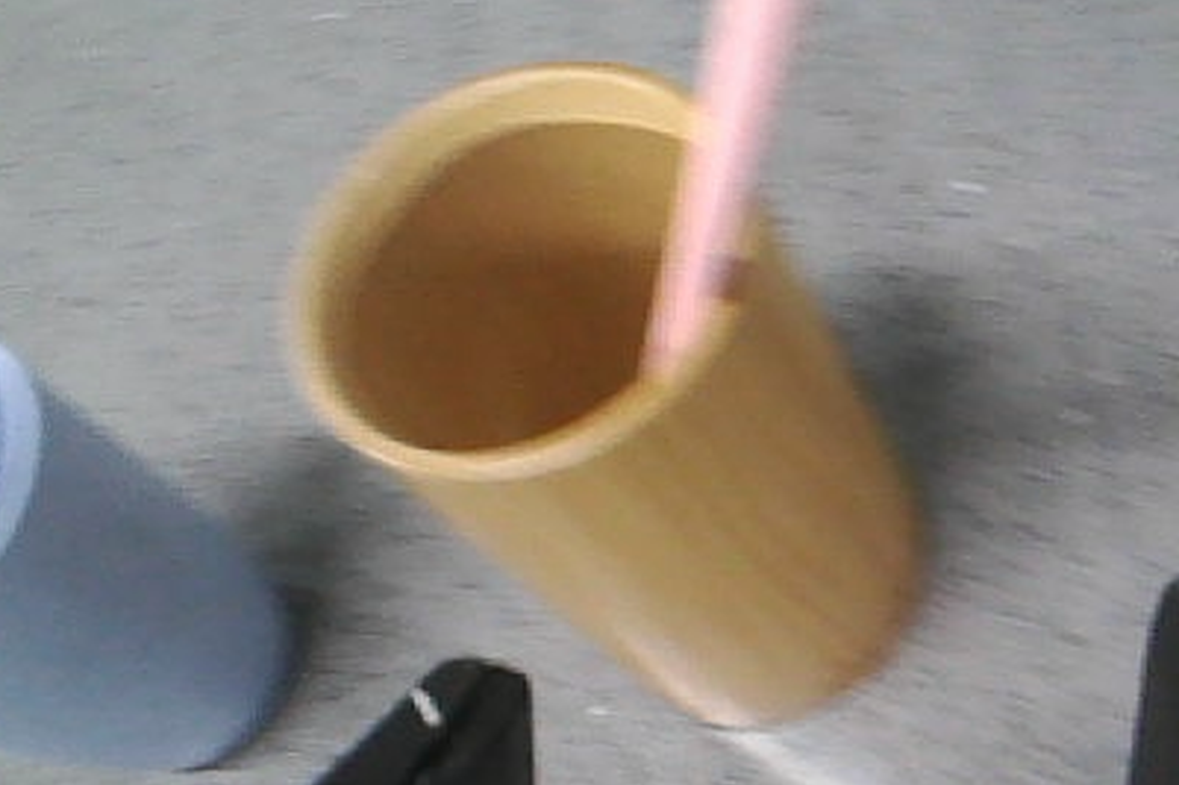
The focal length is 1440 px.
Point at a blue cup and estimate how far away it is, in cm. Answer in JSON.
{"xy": [57, 610], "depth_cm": 28.9}
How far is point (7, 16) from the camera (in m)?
0.56
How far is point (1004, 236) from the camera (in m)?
0.38
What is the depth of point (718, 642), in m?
0.28
